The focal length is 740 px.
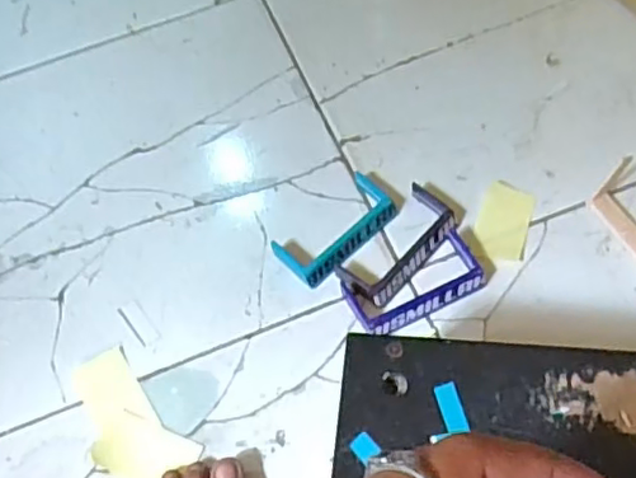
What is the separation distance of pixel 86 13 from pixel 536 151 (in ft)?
1.681

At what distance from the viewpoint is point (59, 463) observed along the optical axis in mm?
567

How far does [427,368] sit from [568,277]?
0.733 feet

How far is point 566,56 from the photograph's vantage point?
0.720 metres

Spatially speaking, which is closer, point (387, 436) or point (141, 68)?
point (387, 436)

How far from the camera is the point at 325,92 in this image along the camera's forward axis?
0.731 metres

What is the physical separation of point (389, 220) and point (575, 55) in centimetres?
26.6

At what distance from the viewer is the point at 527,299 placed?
1.958 ft

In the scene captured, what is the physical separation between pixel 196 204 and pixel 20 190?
175 mm

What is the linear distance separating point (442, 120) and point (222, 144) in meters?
0.211

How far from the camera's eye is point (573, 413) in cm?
41.1

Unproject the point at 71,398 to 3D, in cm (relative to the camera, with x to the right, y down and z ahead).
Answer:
(-19.6, 12.7, 59.6)

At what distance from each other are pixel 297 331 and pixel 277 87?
0.267m

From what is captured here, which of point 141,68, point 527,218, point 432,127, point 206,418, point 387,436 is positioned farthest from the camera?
point 141,68

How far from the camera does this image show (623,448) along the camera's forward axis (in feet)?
1.310

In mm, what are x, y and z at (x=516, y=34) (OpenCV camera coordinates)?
(199, -205, 735)

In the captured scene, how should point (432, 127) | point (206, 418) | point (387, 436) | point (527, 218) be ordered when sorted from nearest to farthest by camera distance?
point (387, 436) < point (206, 418) < point (527, 218) < point (432, 127)

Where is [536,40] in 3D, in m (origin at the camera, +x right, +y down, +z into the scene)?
(0.218, -0.199, 0.731)

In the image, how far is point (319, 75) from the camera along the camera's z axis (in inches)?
29.19

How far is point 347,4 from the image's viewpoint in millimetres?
787

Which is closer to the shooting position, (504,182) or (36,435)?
(36,435)

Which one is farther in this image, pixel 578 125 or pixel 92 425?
pixel 578 125

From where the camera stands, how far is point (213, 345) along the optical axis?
1.995 feet
